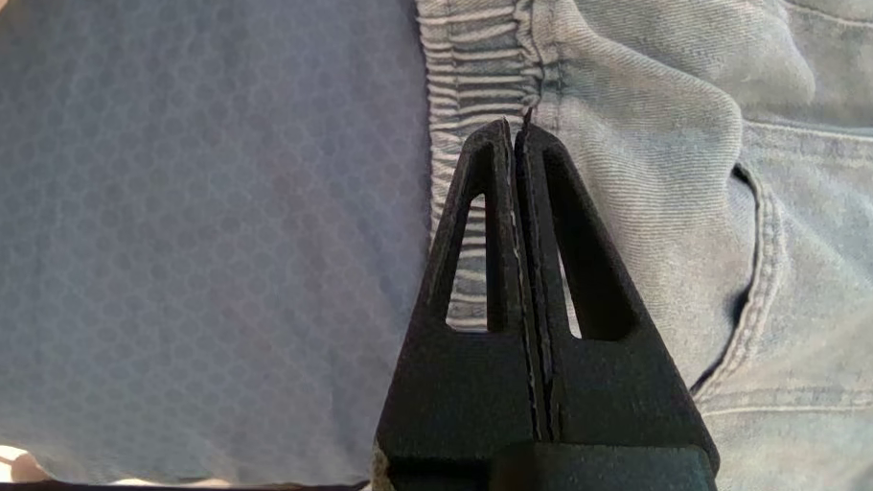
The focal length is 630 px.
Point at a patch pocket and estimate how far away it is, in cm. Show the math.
Location: (845, 311)
Edges: (812, 408), (863, 137)
Apparent span = √((863 − 812)² + (408 − 137)²) = 276 px
Physical span ≈ 11.2 cm
Depth = focal length × physical span ÷ apparent span = 630 × 11.2 ÷ 276 = 25.6 cm
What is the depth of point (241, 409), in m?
0.23
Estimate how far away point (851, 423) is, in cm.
25.7
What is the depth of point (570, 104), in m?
0.21
